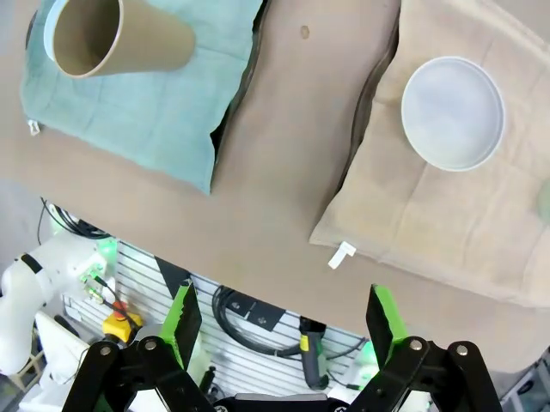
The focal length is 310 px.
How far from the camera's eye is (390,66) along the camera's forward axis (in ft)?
0.927

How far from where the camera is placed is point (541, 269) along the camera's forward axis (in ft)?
1.061

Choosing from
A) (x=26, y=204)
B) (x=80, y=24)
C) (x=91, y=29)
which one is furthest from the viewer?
(x=26, y=204)

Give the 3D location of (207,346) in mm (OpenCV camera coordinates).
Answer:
(-167, 324, 704)

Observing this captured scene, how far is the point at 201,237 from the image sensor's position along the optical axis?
0.425 m

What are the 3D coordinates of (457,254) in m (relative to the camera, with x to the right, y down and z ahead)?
(0.226, 0.050, 0.340)

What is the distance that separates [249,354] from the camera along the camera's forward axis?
2.239 feet

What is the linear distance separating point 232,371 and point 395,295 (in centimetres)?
51.2

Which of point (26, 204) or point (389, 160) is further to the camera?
point (26, 204)

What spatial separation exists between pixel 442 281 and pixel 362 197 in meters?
0.172

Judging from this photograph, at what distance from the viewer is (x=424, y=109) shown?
29.0 cm

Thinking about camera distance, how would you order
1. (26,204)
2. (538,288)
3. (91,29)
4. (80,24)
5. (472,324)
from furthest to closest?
(26,204)
(472,324)
(538,288)
(91,29)
(80,24)

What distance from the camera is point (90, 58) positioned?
9.59 inches

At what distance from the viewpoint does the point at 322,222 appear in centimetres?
36.0

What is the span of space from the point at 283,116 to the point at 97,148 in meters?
0.286

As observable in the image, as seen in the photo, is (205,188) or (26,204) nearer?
(205,188)

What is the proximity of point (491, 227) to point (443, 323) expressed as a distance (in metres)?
0.163

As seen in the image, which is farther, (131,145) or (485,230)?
(131,145)

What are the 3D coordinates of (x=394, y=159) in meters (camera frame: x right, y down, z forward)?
(0.133, -0.062, 0.326)

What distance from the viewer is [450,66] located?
247 millimetres

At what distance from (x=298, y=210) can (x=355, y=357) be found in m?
0.425

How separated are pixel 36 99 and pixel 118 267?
432 millimetres

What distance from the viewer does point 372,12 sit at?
0.931 ft
